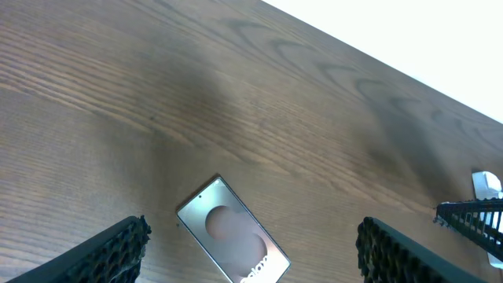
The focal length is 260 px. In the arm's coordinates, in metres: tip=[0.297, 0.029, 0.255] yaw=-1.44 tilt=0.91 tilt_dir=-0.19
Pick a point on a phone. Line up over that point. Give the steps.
Phone: at (234, 240)
Going straight down, the gripper lands at: (172, 241)
Gap right in the image ≈ 0.082 m
Gap up in the image ≈ 0.003 m
Image right, in the arm's axes = (cos(yaw), sin(yaw)) = (cos(-1.44), sin(-1.44)) = (0.130, -0.991)
Image up, in the arm's axes = (-sin(yaw), cos(yaw)) = (0.991, 0.130)
Move = gap right × image right + gap up × image up = 0.082 × (0.130, -0.991) + 0.003 × (0.991, 0.130) = (0.014, -0.081) m
Goal = tip + move = (0.297, 0.029) + (0.014, -0.081) = (0.311, -0.052) m
Length of the move = √(0.014² + (-0.081)²) = 0.082 m
Lined up already (within 0.02 m)? 0.082 ≥ 0.02, so no
